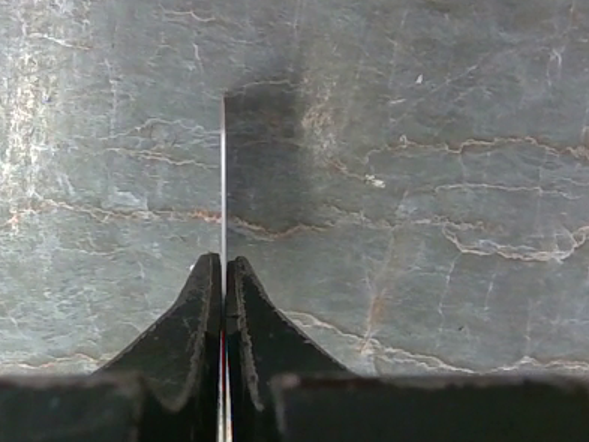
Along the viewing direction, how far away is the surface at <409, 180>? 16.9 cm
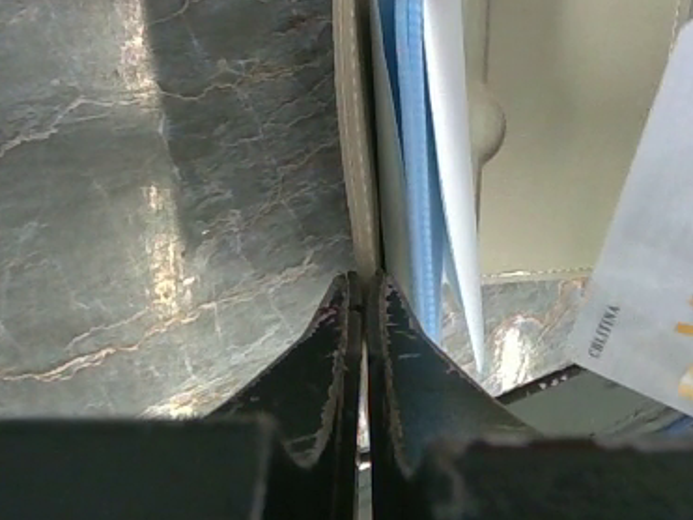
Along the viewing direction, how far away is the surface at <692, 513>? 3.2 cm
